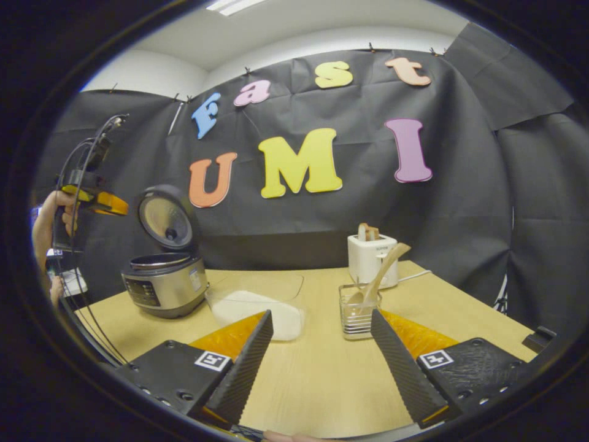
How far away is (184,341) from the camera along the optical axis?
0.982ft

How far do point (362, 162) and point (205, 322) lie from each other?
2.589 ft

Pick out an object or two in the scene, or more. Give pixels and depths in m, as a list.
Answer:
- chopstick holder (358, 317): 0.303 m
- wooden spoon (379, 277): 0.319 m
- rice container (256, 304): 0.317 m

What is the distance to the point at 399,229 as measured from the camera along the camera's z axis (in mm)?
716

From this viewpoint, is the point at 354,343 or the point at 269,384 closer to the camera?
the point at 269,384

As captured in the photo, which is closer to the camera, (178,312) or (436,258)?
(178,312)

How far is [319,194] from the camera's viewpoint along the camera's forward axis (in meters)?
0.79

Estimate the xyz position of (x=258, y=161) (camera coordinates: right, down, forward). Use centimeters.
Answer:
(-16.7, -31.2, 88.1)

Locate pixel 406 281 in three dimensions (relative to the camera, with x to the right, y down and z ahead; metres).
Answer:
(0.354, 0.212, 0.542)

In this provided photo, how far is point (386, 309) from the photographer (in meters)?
0.39

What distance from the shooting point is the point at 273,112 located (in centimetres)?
86.3

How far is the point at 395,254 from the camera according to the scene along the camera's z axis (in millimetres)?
319

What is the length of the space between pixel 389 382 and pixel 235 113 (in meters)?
1.28

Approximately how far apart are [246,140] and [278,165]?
254mm

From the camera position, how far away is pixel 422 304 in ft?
1.21

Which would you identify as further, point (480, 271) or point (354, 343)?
point (480, 271)

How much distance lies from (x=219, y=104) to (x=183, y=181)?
573 mm

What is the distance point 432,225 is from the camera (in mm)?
666
